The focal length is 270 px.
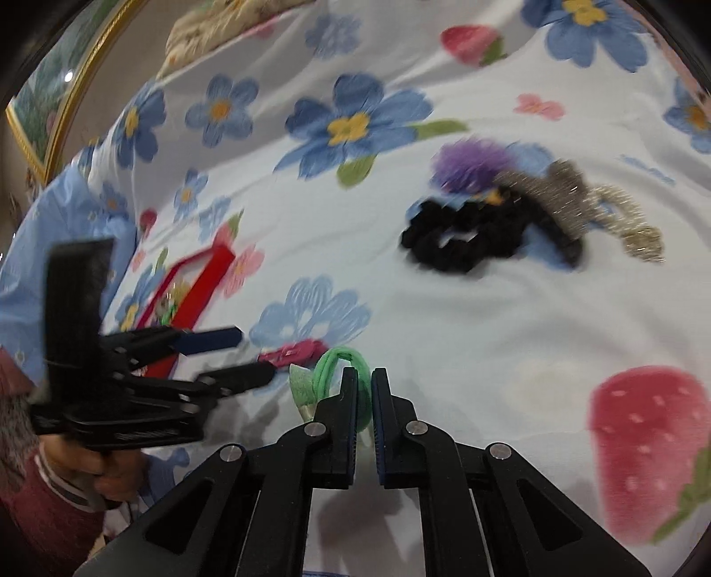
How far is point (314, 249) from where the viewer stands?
257 mm

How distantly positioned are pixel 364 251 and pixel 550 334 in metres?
0.154

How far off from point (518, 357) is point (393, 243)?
0.130 m

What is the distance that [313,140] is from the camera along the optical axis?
42.0 cm

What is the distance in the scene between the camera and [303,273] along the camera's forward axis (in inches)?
9.58

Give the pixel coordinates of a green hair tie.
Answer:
(338, 369)

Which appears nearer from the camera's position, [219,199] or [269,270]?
[269,270]

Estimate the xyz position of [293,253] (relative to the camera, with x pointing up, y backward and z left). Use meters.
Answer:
(0.052, -0.270, 0.069)

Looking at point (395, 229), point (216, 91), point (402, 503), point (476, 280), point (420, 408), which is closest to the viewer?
point (402, 503)

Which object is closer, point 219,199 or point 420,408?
point 420,408

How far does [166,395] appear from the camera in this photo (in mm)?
115

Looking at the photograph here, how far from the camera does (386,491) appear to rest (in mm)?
113

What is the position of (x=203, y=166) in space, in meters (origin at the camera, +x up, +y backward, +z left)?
(0.322, -0.501, 0.368)

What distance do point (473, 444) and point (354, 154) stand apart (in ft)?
1.216

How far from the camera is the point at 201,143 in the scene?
1.490 feet

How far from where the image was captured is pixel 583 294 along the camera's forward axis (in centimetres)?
12.2

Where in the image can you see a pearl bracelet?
[631,222]

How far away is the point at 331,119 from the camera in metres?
0.412

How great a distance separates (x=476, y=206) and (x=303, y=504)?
19.1 cm
